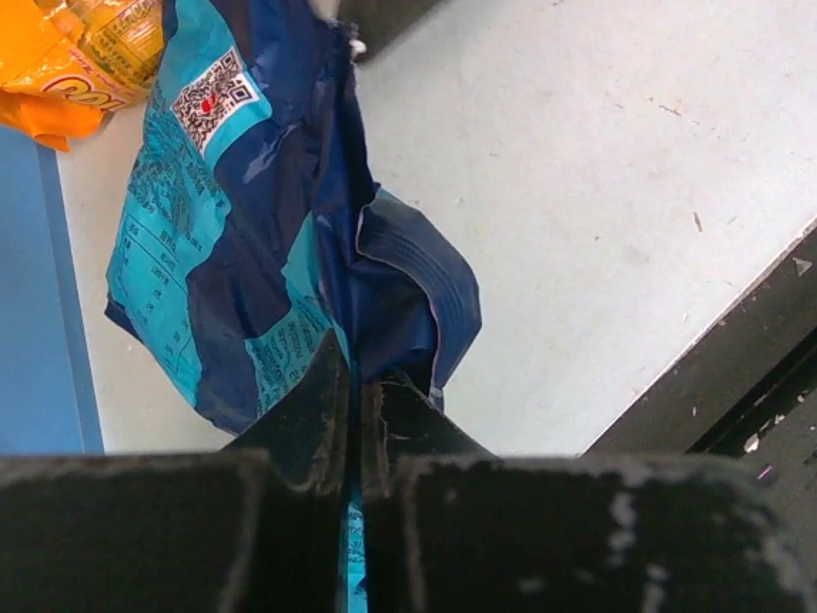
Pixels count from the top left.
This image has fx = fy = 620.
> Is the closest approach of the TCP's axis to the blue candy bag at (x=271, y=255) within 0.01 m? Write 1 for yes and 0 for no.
0
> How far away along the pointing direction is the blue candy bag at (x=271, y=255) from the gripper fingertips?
21 mm.
